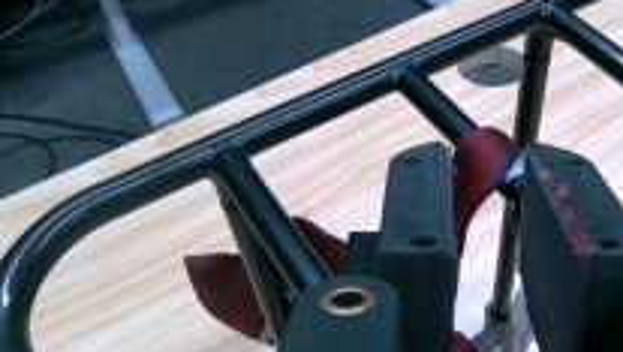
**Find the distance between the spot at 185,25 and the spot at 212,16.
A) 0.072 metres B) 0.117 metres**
A

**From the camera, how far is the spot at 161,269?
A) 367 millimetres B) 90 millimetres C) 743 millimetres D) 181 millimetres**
A

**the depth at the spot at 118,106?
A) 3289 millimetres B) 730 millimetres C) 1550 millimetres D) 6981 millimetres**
C

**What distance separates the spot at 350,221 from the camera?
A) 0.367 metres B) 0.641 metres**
A

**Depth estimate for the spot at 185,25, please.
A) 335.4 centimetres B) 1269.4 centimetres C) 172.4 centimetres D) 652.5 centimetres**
C

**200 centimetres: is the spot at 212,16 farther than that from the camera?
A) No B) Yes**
A

